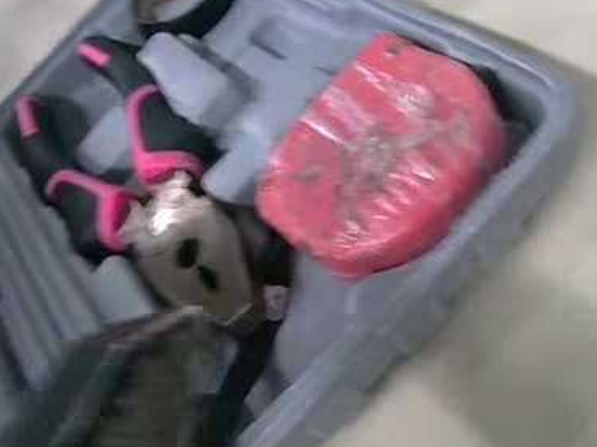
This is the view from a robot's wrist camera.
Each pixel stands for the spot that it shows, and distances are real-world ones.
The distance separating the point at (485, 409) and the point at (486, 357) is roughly 12 mm.
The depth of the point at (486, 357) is 139 mm.
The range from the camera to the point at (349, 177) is 147 mm.
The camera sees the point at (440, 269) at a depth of 131 mm.
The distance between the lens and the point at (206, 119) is 195 mm.
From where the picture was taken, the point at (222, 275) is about 158 mm away.
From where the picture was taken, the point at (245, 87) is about 208 mm away.
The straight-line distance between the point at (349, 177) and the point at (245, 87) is 74 mm.
